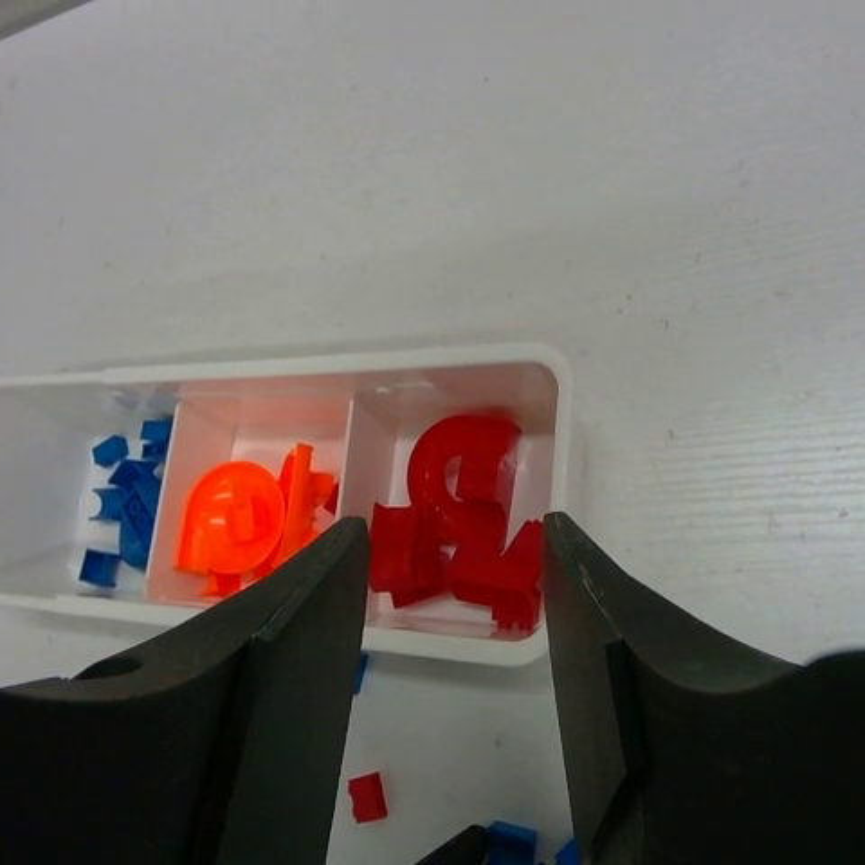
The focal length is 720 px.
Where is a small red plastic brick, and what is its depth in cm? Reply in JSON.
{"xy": [370, 806], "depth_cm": 26.7}
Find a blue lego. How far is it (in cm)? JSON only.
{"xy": [109, 451], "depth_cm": 35.7}
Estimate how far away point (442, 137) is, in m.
0.340
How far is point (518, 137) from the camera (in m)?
0.324
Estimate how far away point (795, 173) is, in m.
0.272
